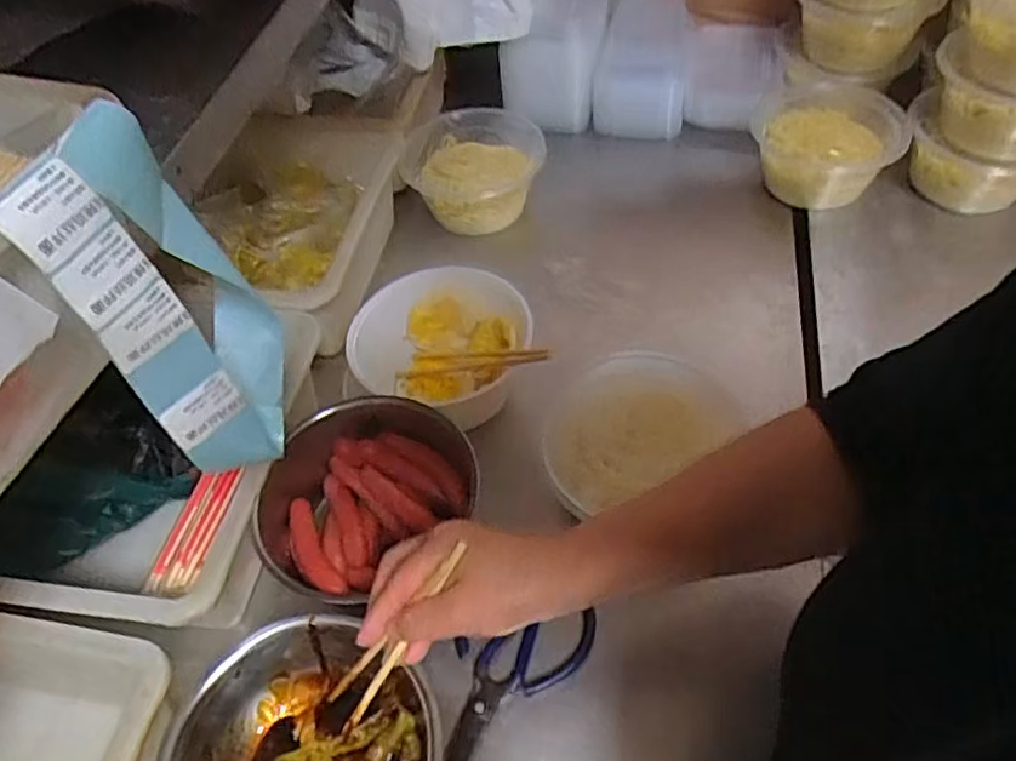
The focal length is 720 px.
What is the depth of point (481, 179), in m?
0.82
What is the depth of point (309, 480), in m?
0.56
